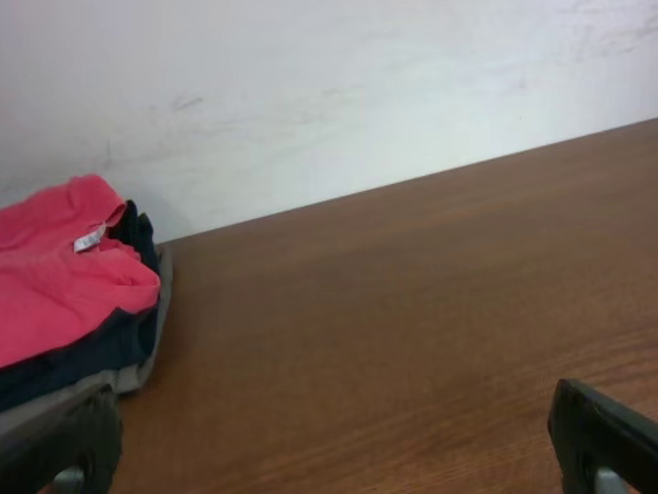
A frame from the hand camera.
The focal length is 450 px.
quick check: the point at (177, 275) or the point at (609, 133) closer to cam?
point at (177, 275)
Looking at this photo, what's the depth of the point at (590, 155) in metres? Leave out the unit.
0.610
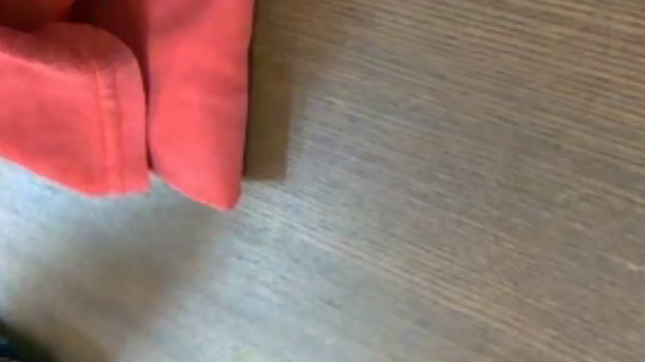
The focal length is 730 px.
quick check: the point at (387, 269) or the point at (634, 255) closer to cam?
point at (634, 255)
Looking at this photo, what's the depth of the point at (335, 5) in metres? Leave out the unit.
0.237
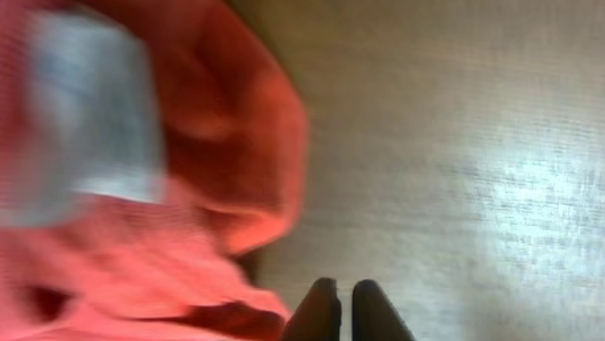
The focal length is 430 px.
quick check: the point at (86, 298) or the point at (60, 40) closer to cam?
point at (60, 40)
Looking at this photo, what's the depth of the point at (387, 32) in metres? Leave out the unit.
0.140
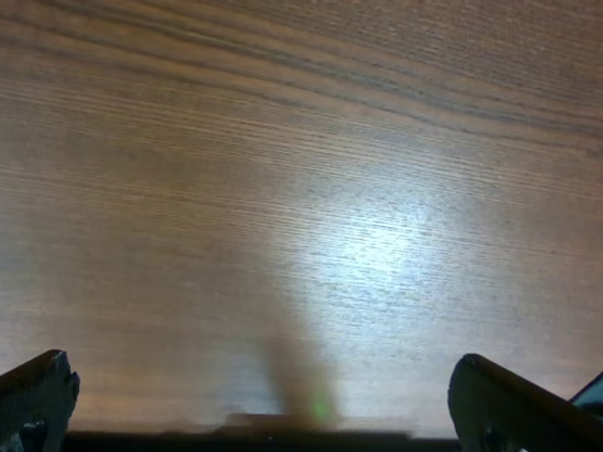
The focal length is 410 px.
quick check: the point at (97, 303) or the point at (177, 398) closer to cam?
point at (97, 303)
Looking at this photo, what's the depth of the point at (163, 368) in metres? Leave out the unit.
0.313
